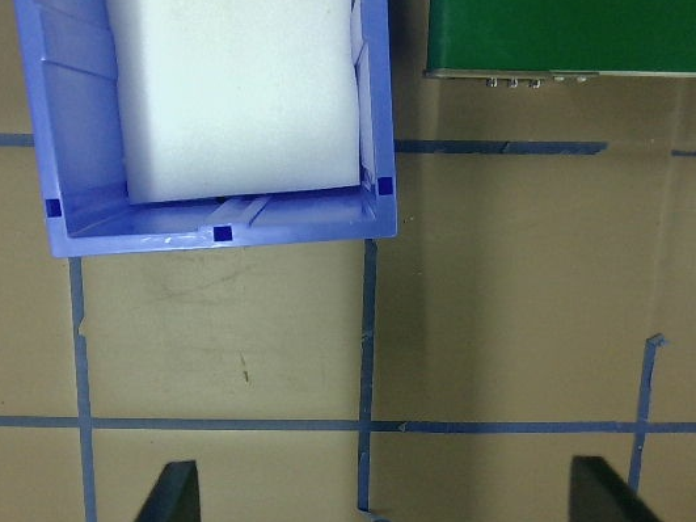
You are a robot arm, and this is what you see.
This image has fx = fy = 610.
- pixel (x=426, y=140) camera depth: 472 mm
- distance camera to pixel (x=75, y=92): 371 mm
- depth reading for pixel (x=541, y=492): 545 mm
- camera range to pixel (x=645, y=433): 533 mm
- depth at pixel (x=556, y=114): 469 mm
